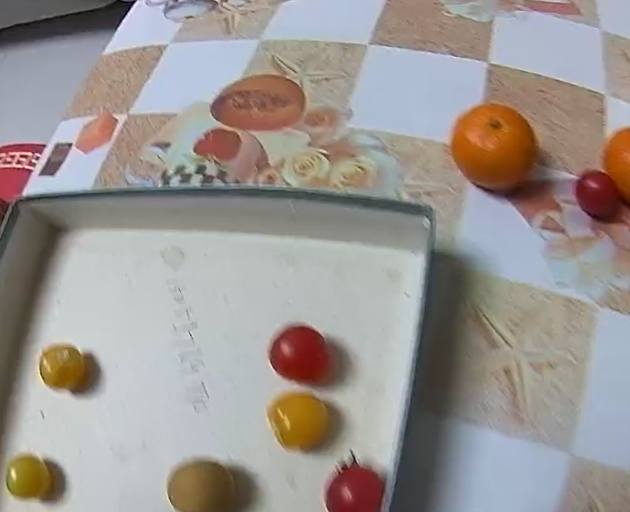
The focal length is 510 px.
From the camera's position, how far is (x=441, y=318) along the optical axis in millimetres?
202

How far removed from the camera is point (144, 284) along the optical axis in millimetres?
232

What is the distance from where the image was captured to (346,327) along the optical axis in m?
0.20

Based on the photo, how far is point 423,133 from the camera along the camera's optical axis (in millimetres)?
242

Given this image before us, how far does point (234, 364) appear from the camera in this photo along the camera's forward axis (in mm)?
206

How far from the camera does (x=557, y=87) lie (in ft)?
0.80

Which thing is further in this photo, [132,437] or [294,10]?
[294,10]

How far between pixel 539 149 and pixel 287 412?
171 mm

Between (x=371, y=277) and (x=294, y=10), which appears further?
(x=294, y=10)

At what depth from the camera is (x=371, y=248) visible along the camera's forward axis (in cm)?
21.8

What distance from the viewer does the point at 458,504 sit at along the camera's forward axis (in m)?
0.17

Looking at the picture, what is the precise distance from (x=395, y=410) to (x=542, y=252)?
95 millimetres

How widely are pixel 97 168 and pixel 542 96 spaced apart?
246 millimetres

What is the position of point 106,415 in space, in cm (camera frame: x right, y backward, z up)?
(-9.5, -20.7, -6.9)

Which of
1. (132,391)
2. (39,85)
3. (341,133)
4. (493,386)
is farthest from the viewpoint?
(39,85)

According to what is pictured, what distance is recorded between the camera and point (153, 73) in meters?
0.30

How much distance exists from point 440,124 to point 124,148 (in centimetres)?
17.3

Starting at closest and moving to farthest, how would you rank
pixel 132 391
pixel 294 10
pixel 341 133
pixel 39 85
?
pixel 132 391 < pixel 341 133 < pixel 294 10 < pixel 39 85

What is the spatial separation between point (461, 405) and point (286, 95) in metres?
0.18

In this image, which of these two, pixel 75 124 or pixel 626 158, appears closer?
pixel 626 158

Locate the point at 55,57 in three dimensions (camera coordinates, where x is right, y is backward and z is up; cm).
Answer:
(-74.1, -131.2, 64.8)

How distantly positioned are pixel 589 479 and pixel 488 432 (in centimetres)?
4.7

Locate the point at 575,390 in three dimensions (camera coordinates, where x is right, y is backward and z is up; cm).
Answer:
(10.4, -17.9, -4.7)
